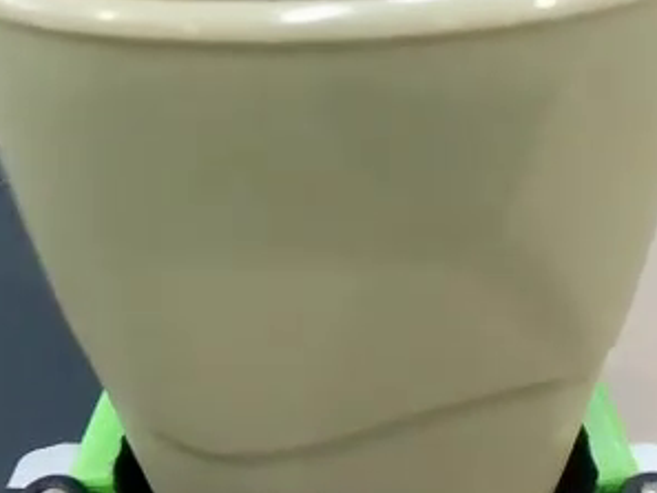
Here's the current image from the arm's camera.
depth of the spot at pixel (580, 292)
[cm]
7.1cm.
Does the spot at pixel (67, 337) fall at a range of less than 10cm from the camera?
No.
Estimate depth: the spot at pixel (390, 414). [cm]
7.6cm.
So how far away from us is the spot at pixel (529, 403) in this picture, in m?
0.081m.
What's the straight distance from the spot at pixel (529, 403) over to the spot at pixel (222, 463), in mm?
34mm.
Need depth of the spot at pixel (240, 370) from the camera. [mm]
72mm.
